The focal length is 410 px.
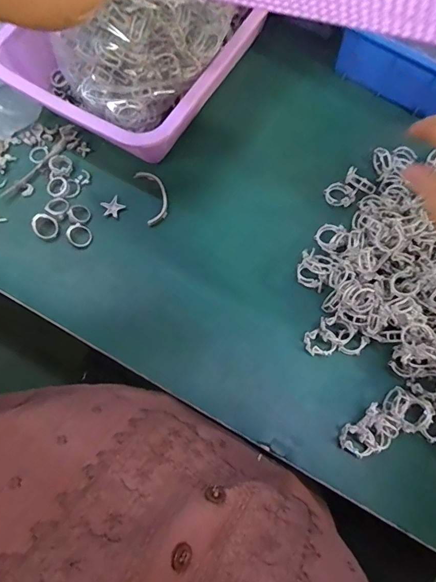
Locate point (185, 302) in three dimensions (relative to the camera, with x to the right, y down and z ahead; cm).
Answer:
(-3.4, 1.2, 42.3)

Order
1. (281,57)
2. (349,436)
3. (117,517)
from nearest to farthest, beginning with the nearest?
(117,517) → (349,436) → (281,57)

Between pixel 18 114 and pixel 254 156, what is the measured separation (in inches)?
10.90

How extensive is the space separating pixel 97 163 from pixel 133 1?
185 mm

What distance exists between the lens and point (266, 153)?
0.471 metres

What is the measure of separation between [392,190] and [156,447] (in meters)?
0.333

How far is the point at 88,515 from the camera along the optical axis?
0.205m

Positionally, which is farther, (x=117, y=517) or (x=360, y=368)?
(x=360, y=368)

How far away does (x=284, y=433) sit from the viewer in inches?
14.39

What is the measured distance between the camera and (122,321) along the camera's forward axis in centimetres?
41.8

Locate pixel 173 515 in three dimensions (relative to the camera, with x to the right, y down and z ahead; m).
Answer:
(-0.024, 0.121, 0.218)

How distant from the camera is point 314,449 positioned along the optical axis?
36.3 cm

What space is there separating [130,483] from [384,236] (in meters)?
0.297

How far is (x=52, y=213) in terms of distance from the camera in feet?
1.408

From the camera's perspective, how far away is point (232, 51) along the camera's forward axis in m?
0.403

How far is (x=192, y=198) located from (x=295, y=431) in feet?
0.860

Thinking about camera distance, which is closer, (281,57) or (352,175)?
(352,175)

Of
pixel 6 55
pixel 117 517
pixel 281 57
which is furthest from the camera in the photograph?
pixel 281 57

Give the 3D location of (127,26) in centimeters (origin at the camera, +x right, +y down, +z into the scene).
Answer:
(-7.2, -21.1, 32.2)

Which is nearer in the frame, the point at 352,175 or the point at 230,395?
the point at 230,395

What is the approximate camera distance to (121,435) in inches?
9.91

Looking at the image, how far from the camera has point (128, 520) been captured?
0.687ft

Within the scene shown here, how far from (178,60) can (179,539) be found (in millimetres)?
377
